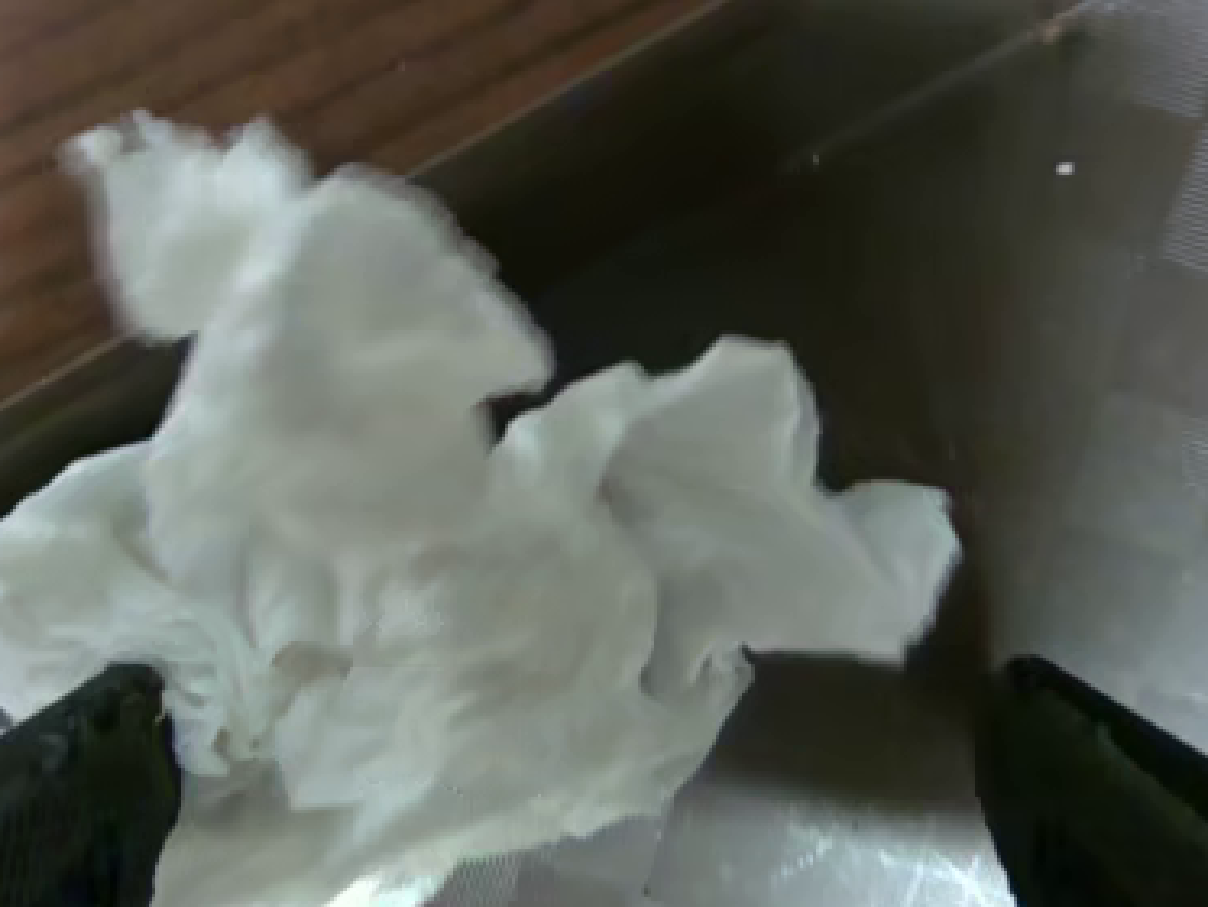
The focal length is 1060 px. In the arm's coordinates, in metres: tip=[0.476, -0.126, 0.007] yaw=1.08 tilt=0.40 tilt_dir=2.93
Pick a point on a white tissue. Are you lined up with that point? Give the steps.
White tissue: at (442, 613)
Spot straight below the gripper: (556, 718)
Gap right in the image ≈ -0.010 m
Gap up in the image ≈ 0.012 m
Image right, in the arm's axes = (cos(yaw), sin(yaw)) = (cos(1.08), sin(1.08)) = (0.471, 0.882)
Image up, in the arm's axes = (-sin(yaw), cos(yaw)) = (-0.882, 0.471)
Move = gap right × image right + gap up × image up = -0.010 × (0.471, 0.882) + 0.012 × (-0.882, 0.471) = (-0.015, -0.003) m
Goal = tip + move = (0.476, -0.126) + (-0.015, -0.003) = (0.461, -0.129) m
Distance to move = √((-0.015)² + (-0.003)²) = 0.015 m
Lined up (within 0.02 m)? 0.015 < 0.02, so yes
